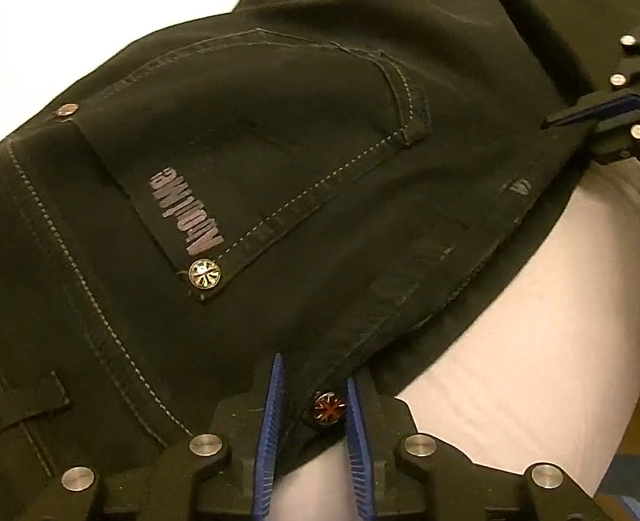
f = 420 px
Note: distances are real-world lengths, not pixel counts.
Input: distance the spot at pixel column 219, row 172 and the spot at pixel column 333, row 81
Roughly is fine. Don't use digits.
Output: six centimetres
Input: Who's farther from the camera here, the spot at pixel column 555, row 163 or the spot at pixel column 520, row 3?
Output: the spot at pixel column 520, row 3
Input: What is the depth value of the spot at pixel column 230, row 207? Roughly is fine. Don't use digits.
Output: thirteen centimetres
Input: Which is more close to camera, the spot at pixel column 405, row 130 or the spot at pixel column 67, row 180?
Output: the spot at pixel column 67, row 180
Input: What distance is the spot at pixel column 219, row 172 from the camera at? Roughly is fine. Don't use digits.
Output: fourteen centimetres
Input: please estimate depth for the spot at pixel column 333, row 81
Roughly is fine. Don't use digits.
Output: fifteen centimetres
